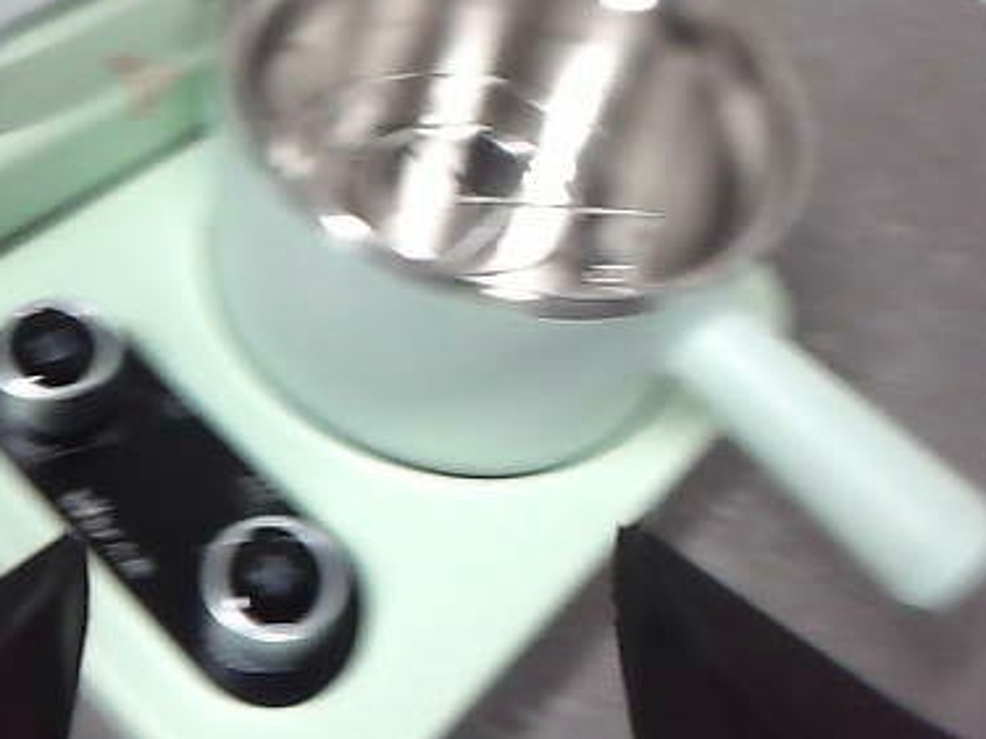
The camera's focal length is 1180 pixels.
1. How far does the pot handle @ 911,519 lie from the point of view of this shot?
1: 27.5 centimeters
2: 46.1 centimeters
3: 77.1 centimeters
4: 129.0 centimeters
1
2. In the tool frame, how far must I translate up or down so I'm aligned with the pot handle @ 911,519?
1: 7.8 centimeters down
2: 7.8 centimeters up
1
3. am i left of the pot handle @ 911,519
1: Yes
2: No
1
